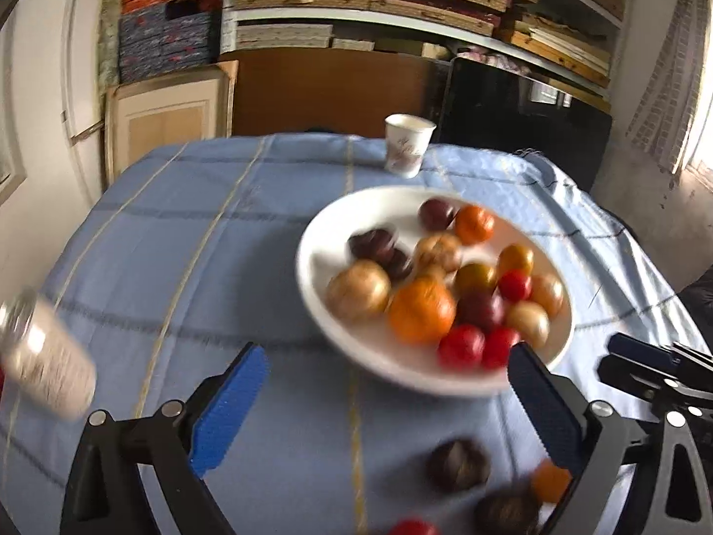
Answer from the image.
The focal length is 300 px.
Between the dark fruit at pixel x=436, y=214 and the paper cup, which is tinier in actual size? The dark fruit
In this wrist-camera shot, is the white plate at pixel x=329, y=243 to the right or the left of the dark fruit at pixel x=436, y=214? Left
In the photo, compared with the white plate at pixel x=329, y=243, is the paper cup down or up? Up
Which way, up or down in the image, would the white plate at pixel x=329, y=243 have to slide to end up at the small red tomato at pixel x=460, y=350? Down
